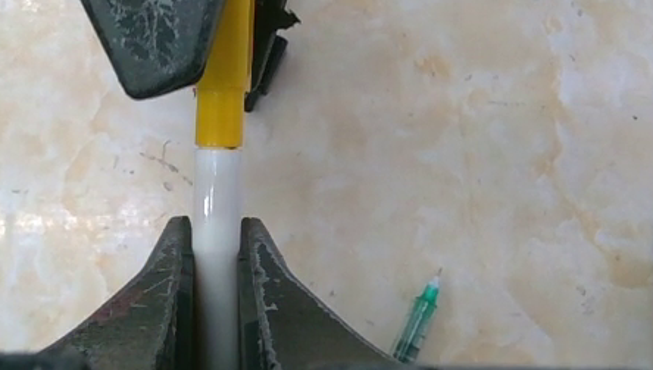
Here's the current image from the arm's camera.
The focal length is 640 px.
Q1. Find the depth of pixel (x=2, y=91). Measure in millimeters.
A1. 251 millimeters

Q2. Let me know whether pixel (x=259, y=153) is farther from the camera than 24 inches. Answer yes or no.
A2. no

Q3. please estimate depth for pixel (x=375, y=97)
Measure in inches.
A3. 10.8 inches

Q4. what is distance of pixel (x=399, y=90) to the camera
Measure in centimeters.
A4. 27.5 centimeters

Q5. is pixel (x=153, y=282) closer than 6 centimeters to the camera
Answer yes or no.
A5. no

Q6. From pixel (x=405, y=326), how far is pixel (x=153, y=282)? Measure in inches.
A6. 6.7 inches

